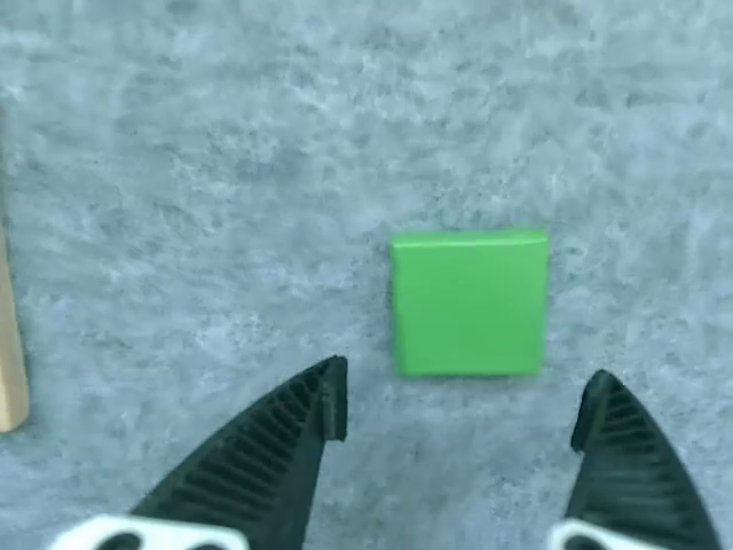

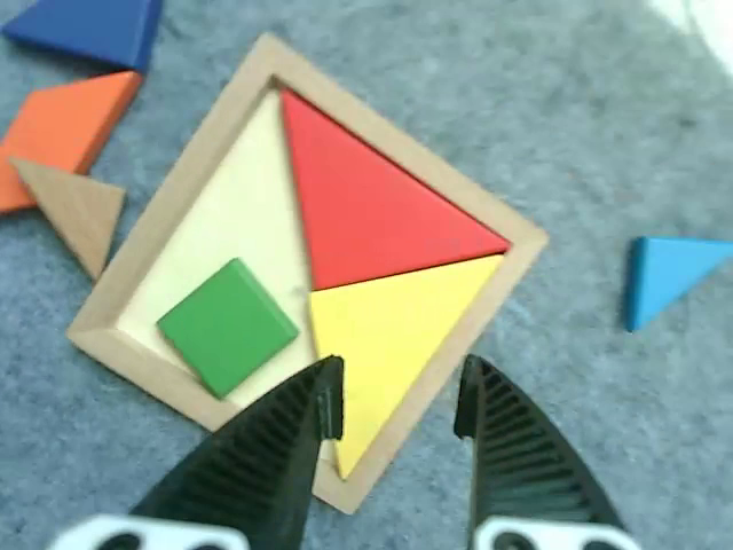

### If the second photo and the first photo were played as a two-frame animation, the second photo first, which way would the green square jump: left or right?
right

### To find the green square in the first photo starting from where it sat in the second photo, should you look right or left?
right

